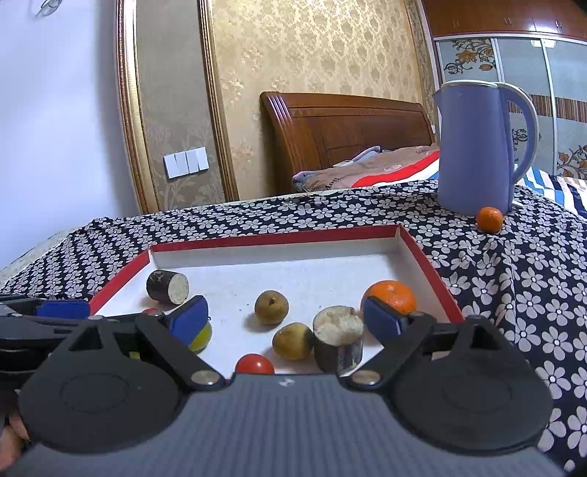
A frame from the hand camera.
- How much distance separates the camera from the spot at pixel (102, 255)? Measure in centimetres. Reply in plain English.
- From where the picture was taken, the spot at pixel (102, 255) is about 43.6 centimetres away.
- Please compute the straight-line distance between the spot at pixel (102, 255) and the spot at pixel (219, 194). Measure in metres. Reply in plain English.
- Going straight from the spot at pixel (102, 255) to the spot at pixel (219, 194) covers 0.709 metres.
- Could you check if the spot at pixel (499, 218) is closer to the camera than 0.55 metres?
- yes
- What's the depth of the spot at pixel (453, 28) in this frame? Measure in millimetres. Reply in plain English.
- From where the picture was taken, the spot at pixel (453, 28) is about 2176 millimetres away.
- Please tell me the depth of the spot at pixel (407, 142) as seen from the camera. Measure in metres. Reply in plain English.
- The estimated depth of the spot at pixel (407, 142) from the camera is 1.893 metres.
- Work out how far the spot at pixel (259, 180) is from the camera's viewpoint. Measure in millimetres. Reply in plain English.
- The distance between the lens and the spot at pixel (259, 180) is 1259 millimetres.
